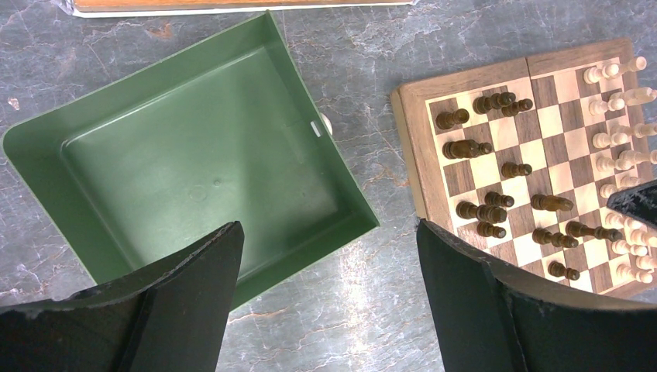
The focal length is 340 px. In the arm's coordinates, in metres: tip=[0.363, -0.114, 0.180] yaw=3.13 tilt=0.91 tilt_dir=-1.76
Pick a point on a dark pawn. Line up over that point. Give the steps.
Dark pawn: pixel (578, 230)
Where the gripper would land: (291, 208)
Gap right in the image: about 0.293 m
Gap up in the image: about -0.024 m
Image right, in the arm's axes = (cos(yaw), sin(yaw)) = (cos(3.13), sin(3.13)) = (-1.000, 0.012)
Image up, in the arm's axes = (-sin(yaw), cos(yaw)) = (-0.012, -1.000)
Move = gap right * image right + gap up * image up = 0.293 * (-1.000, 0.012) + (-0.024) * (-0.012, -1.000) = (-0.293, 0.028) m
Target = tip + move = (0.363, -0.114) + (-0.293, 0.028) = (0.070, -0.086) m
Distance to move = sqrt((-0.293)^2 + 0.028^2) = 0.294 m
Already lined up (within 0.02 m)? 0.294 >= 0.02, so no
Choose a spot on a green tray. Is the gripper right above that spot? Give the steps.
Green tray: pixel (184, 151)
Where the gripper would land: (291, 208)
Gap right in the image: about -0.093 m
Gap up in the image: about 0.050 m
Image right, in the arm's axes = (cos(yaw), sin(yaw)) = (cos(3.13), sin(3.13)) = (-1.000, 0.012)
Image up, in the arm's axes = (-sin(yaw), cos(yaw)) = (-0.012, -1.000)
Move = gap right * image right + gap up * image up = -0.093 * (-1.000, 0.012) + 0.050 * (-0.012, -1.000) = (0.092, -0.051) m
Target = tip + move = (0.363, -0.114) + (0.092, -0.051) = (0.455, -0.165) m
Distance to move = sqrt(0.092^2 + (-0.051)^2) = 0.105 m
Lined up (within 0.02 m)? 0.105 >= 0.02, so no
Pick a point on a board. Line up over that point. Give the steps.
Board: pixel (541, 139)
Where the gripper would land: (291, 208)
Gap right in the image: about 0.255 m
Gap up in the image: about 0.071 m
Image right, in the arm's axes = (cos(yaw), sin(yaw)) = (cos(3.13), sin(3.13)) = (-1.000, 0.012)
Image up, in the arm's axes = (-sin(yaw), cos(yaw)) = (-0.012, -1.000)
Move = gap right * image right + gap up * image up = 0.255 * (-1.000, 0.012) + 0.071 * (-0.012, -1.000) = (-0.256, -0.068) m
Target = tip + move = (0.363, -0.114) + (-0.256, -0.068) = (0.107, -0.182) m
Distance to move = sqrt((-0.256)^2 + (-0.068)^2) = 0.265 m
Already lined up (within 0.02 m)? 0.265 >= 0.02, so no
